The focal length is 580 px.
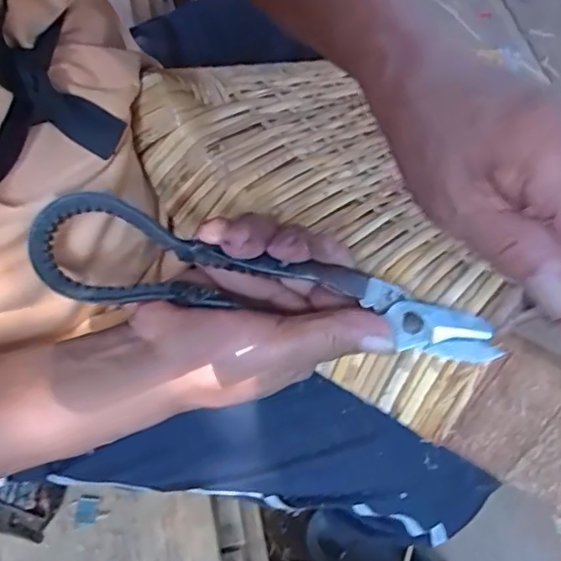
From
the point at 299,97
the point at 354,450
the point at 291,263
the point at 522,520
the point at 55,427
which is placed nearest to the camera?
the point at 55,427

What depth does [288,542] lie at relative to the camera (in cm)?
74.2

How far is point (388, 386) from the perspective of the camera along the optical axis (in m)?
0.323

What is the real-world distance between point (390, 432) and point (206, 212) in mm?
174

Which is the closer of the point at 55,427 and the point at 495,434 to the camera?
the point at 55,427

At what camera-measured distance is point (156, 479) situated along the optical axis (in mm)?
382

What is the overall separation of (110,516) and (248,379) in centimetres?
27.9

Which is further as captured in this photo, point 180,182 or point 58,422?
point 180,182

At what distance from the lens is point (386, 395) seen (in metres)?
0.326

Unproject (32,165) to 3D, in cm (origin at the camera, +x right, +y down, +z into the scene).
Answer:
(-13.0, -6.0, 30.1)

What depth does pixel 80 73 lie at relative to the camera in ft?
1.054

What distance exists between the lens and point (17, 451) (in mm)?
251

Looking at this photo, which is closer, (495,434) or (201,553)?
(495,434)

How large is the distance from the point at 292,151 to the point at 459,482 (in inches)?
9.18

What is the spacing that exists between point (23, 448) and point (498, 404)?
22.8 centimetres

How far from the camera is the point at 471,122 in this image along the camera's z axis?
0.202m

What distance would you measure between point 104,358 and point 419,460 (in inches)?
7.73

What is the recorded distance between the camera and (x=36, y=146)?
30.3 centimetres

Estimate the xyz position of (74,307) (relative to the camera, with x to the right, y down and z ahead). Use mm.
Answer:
(-123, 16, 342)

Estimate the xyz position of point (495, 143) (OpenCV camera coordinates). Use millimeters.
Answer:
(73, -47, 195)

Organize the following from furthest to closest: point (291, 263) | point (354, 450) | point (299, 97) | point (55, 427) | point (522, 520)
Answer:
point (522, 520)
point (299, 97)
point (354, 450)
point (291, 263)
point (55, 427)

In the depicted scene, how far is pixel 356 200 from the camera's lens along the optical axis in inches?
14.33

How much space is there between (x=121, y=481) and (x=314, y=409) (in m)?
0.145
